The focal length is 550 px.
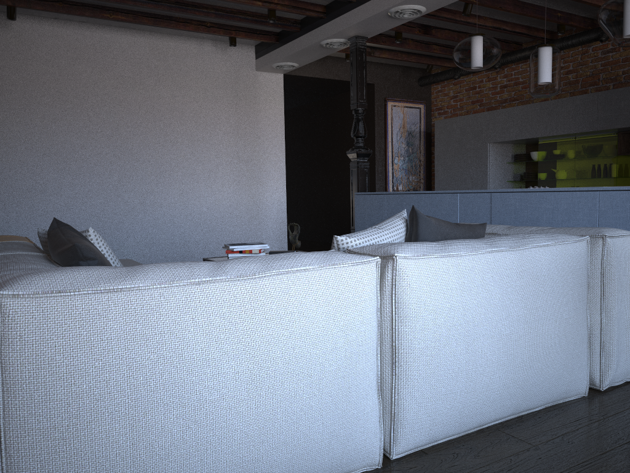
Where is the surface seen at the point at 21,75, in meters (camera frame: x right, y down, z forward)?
(-3.03, -1.70, 5.63)

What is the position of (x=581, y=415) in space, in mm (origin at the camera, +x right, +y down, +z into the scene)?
(989, 650, 2023)

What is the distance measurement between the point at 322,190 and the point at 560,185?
13.4 feet

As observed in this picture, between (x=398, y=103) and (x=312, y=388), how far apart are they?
7.21 m

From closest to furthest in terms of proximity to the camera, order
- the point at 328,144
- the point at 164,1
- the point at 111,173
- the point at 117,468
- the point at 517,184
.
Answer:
the point at 117,468 < the point at 164,1 < the point at 111,173 < the point at 517,184 < the point at 328,144

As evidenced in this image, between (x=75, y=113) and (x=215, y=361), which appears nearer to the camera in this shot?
(x=215, y=361)

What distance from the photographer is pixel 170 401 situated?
1270 mm

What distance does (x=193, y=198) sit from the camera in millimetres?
6654

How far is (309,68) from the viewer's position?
24.2 ft

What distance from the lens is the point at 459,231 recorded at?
221 centimetres

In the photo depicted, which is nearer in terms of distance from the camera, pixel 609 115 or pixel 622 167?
pixel 609 115

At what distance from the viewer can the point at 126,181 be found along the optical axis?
6234mm

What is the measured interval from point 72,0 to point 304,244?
503 cm

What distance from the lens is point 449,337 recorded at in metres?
1.74

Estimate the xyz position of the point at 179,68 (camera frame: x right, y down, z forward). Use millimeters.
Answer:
(-1608, -2029, 6466)

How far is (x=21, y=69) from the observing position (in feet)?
18.5

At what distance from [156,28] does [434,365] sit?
5.64 metres

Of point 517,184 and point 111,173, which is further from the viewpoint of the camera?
point 517,184

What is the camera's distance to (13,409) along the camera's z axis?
1138 millimetres

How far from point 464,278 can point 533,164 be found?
584 cm

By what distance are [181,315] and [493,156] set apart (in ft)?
20.3

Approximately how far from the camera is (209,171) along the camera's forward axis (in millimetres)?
6737

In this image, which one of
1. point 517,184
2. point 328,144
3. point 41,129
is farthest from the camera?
point 328,144
